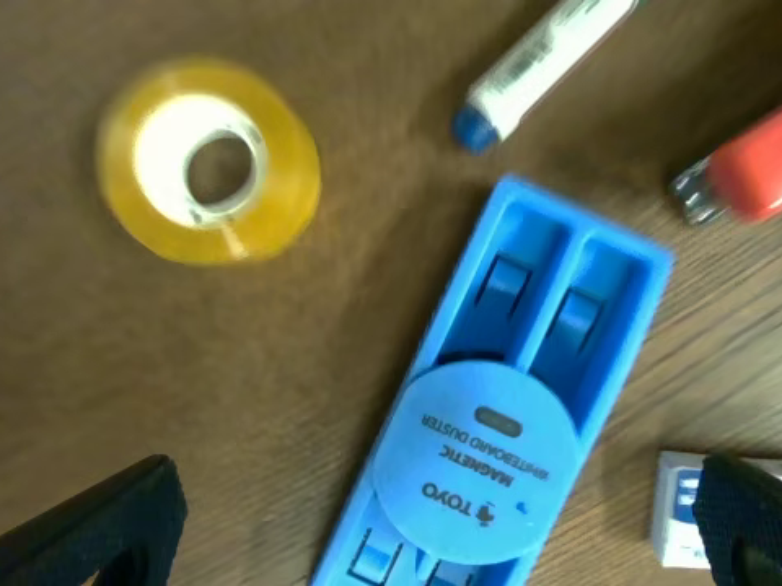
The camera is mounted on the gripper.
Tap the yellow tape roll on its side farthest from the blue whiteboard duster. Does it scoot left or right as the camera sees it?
right
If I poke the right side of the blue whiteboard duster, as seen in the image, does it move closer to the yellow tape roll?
yes
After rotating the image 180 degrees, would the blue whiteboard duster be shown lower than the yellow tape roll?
no
